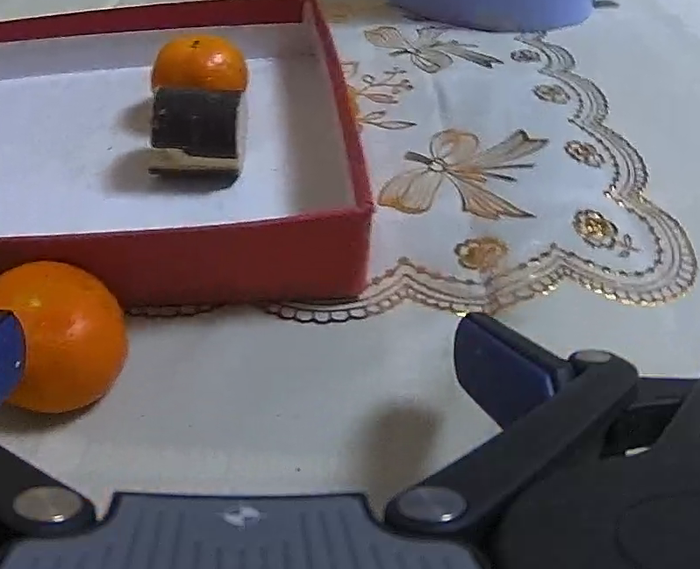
Out of the spot at column 588, row 32 and the spot at column 598, row 115, which one is the farther away? -> the spot at column 588, row 32
Compared with the spot at column 280, row 127, is the spot at column 358, row 28 farther from the camera? (yes/no) -> yes
Distance to the spot at column 407, row 178 exceeds distance to the spot at column 452, row 446 by how much? -> 0.089m
Looking at this photo, what's the depth of the spot at column 317, row 183? -> 0.246m
The spot at column 280, row 127 to the spot at column 598, row 115, how far? -> 0.151m
Find the real distance, not the image one, between the spot at column 407, row 178 and the spot at column 588, row 32. -> 0.209m
